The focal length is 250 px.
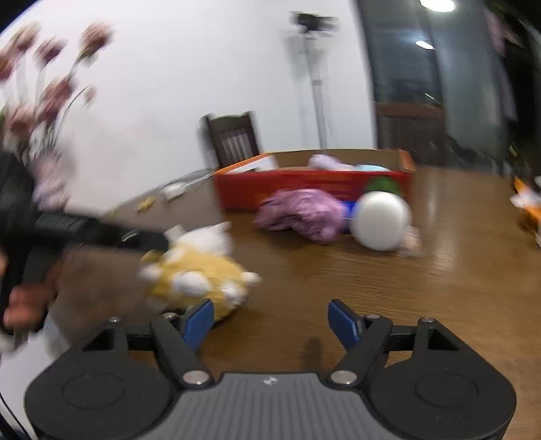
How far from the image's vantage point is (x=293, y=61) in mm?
1682

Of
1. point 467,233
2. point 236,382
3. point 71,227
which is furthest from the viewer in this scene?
point 467,233

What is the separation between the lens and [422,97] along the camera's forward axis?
1.496 metres

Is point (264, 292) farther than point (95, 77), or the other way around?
point (95, 77)

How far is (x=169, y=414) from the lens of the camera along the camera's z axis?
1.64 inches

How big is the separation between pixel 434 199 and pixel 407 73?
1857 mm

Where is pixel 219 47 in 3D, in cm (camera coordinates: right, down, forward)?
(-27.0, -101.6, 98.4)

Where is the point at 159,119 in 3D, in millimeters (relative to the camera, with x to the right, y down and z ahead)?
(-427, -475, 801)

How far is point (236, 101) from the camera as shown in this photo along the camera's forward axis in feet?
3.908

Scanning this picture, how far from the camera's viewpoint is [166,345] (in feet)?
0.231

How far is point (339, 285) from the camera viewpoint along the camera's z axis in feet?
0.739

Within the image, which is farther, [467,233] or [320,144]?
[320,144]

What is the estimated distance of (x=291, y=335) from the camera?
0.182 metres

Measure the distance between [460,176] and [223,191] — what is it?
587mm

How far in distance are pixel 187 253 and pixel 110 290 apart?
0.550 feet

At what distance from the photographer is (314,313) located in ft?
0.653

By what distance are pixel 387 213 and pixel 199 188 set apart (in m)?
0.570

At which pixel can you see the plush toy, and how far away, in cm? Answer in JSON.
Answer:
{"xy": [200, 267], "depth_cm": 19.3}
